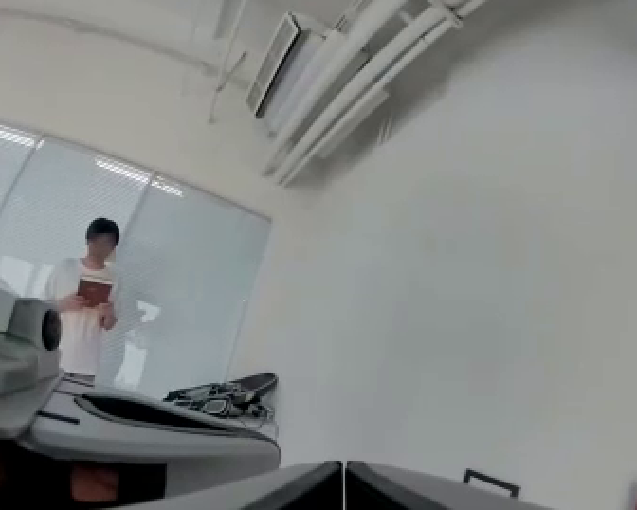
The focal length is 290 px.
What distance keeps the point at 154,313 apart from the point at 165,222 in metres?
0.76

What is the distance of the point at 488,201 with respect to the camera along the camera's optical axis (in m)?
0.94

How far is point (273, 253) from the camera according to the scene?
106.67 inches

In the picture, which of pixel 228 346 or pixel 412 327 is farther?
pixel 228 346

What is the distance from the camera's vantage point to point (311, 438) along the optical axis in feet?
4.07

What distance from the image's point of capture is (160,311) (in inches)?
84.34

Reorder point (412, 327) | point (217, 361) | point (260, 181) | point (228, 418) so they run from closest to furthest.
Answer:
point (412, 327)
point (228, 418)
point (217, 361)
point (260, 181)

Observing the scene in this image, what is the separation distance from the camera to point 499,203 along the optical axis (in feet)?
2.92

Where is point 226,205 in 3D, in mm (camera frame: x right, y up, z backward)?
(-838, 465, -2654)

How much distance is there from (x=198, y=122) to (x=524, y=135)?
273.7 cm

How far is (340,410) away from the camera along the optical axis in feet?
3.77

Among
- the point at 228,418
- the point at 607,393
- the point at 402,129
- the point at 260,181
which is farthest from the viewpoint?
the point at 260,181

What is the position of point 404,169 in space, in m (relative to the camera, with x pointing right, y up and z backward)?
(0.468, 0.487, -1.573)

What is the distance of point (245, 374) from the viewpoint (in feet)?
7.02

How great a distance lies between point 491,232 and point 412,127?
3.629 ft

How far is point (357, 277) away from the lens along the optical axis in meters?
1.51

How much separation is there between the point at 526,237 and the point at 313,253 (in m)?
1.64

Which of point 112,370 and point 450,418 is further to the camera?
point 112,370

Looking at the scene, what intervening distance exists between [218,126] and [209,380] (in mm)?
2376

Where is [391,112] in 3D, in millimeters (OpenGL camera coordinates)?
(524, 1093, -2109)

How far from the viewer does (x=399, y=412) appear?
0.86m

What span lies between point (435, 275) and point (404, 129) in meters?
1.19

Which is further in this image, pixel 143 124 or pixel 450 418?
pixel 143 124
